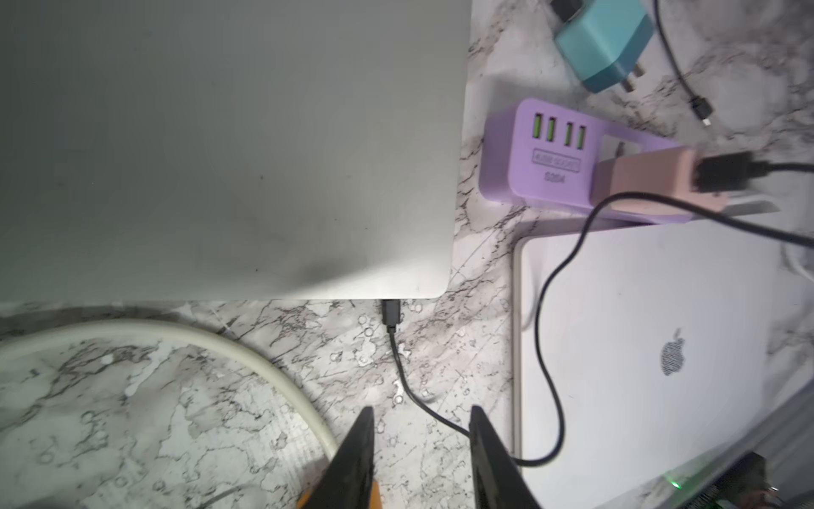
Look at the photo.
- distance left right from fingers to the purple strip at x=542, y=149? Reply in plain English.
- 70 mm right or so.
- how far r the fingers from the pink adapter at x=642, y=180
Reply in plain English.
- 151 mm in a straight line.
- i need the depth for the purple strip at x=542, y=149
Reply in plain English.
- Somewhere near 155 mm.
